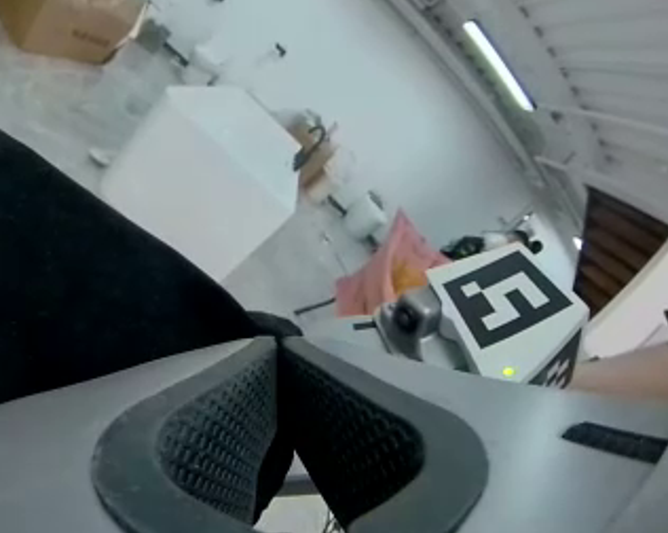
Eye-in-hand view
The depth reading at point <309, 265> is 2.70m.
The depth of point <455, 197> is 4.82m.
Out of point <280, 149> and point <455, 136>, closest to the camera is point <280, 149>.
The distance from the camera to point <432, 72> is 3.85m.
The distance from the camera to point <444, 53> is 3.48m.
